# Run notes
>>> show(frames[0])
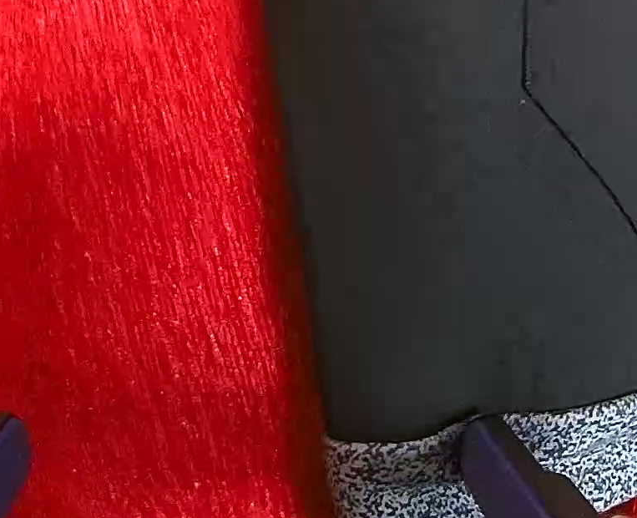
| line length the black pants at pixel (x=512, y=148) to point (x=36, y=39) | 157 millimeters |
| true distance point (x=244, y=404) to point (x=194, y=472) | 23 millimeters |
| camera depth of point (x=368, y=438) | 116 millimeters |
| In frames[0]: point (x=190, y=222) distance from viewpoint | 138 millimeters |
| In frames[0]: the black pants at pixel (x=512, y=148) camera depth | 119 millimeters |
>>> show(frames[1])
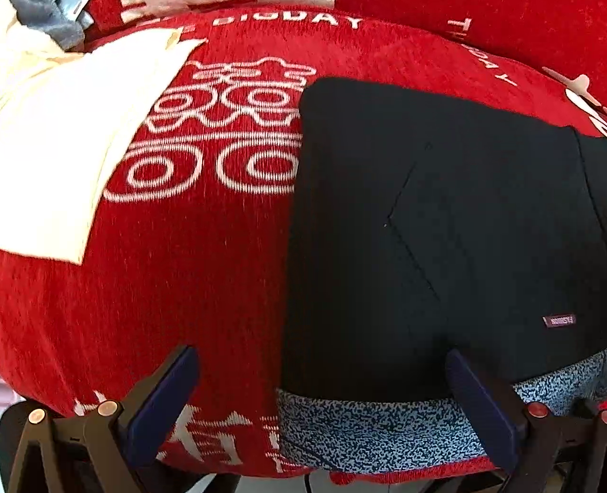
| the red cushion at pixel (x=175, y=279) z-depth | 156 millimeters |
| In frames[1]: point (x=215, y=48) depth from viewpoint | 254 millimeters |
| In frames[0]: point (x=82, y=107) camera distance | 143 millimeters |
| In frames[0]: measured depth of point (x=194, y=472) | 125 millimeters |
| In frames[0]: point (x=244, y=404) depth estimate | 130 millimeters |
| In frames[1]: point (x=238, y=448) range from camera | 147 millimeters |
